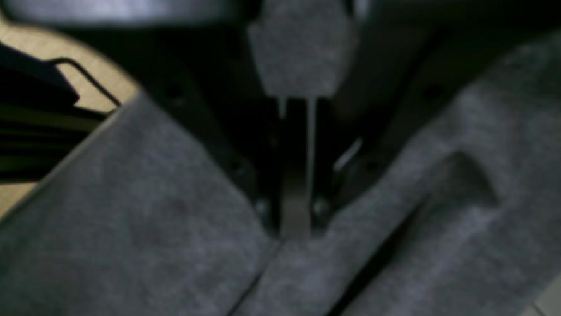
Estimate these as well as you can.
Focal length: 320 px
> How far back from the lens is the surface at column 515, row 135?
5.3 inches
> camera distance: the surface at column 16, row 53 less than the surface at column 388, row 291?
No
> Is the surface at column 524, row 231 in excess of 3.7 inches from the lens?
Yes
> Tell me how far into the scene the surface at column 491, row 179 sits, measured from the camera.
5.3 inches
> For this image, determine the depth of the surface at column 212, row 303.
6.2 inches
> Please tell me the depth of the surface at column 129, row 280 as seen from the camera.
6.4 inches
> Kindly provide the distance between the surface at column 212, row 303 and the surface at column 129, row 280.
1.6 inches
